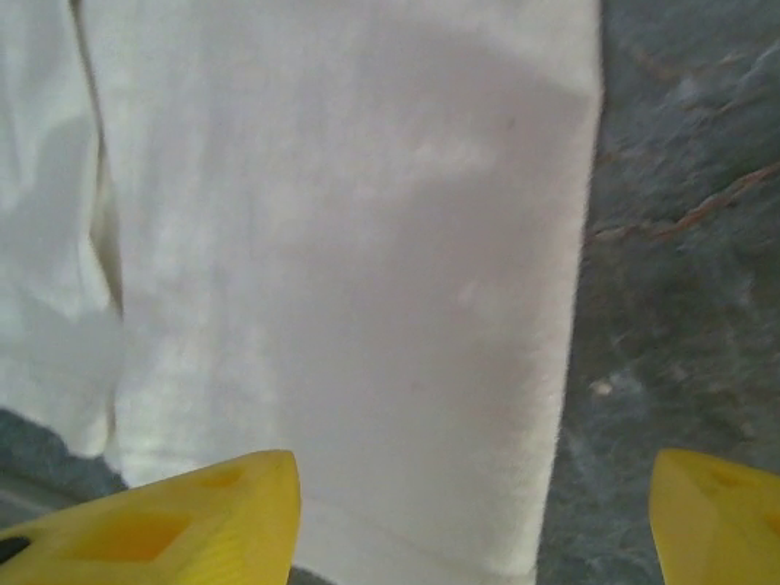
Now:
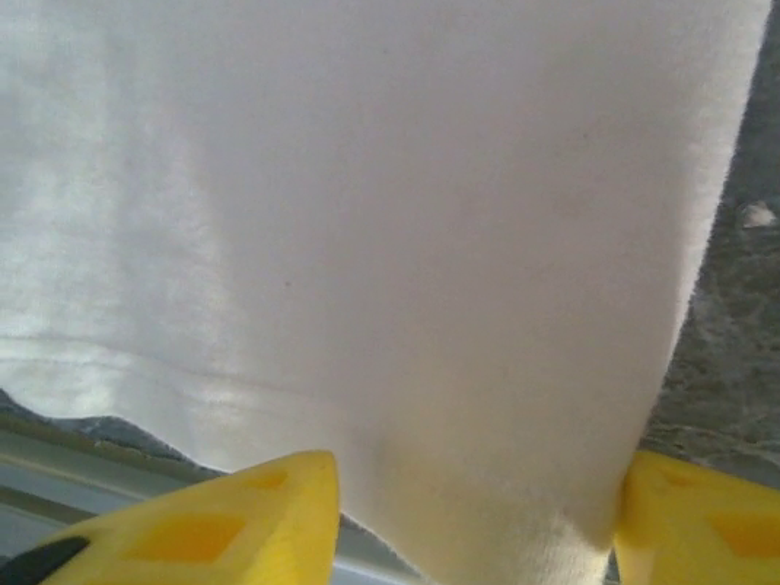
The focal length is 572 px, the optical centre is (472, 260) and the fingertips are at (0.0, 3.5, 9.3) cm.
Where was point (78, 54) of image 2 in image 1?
[196, 275]
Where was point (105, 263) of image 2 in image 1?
[201, 404]
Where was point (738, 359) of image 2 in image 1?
[605, 486]
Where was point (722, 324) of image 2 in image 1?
[590, 460]
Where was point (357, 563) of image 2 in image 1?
out of view
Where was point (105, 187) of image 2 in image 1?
[206, 354]
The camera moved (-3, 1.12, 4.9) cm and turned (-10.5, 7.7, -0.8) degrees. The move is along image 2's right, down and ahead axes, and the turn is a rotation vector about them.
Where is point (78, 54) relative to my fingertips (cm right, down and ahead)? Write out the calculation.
Same point in image 1: (196, 275)
Lens distortion: small
With the camera's turn undone = (196, 275) rotated by (10.5, -7.7, 0.8) degrees = (90, 161)
Shift in y = 161 - 54 = 107 px
Pixels from centre = 161 - 260 = -99 px
Depth = (focal length * move down - pixels from centre * move ahead) / shift = (572 * 1.12 - (-99) * 4.9) / 107 = (640.64 - (-485.1)) / 107 = 1125.74 / 107 = 10.5 cm
Right of the camera = (x - centre x) * depth / focal length = (78 - 472) * 10.5 / 572 = -7.2 cm
Down from the camera = (y - centre y) * depth / focal length = (54 - 260) * 10.5 / 572 = -3.8 cm
Offset = (right, down, depth) - fingertips = (-7.2, -3.8, 10.5) - (0.0, 3.5, 9.3) = (-7.2, -7.3, 1.2) cm
Between the fingers? no
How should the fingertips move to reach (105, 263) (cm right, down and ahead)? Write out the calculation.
Same point in image 1: (201, 404)
Lens distortion: small
With the camera's turn undone = (201, 404) rotated by (10.5, -7.7, 0.8) degrees = (108, 298)
Shift in y = 298 - 263 = 35 px
Pixels from centre = 298 - 260 = 38 px
Depth = (focal length * move down - pixels from centre * move ahead) / shift = (572 * 1.12 - 38 * 4.9) / 35 = (640.64 - 186.2) / 35 = 454.44 / 35 = 13.0 cm
Right of the camera = (x - centre x) * depth / focal length = (105 - 472) * 13.0 / 572 = -8.3 cm
Down from the camera = (y - centre y) * depth / focal length = (263 - 260) * 13.0 / 572 = 0.1 cm
Offset = (right, down, depth) - fingertips = (-8.3, 0.1, 13.0) - (0.0, 3.5, 9.3) = (-8.3, -3.4, 3.7) cm
Between the fingers? no
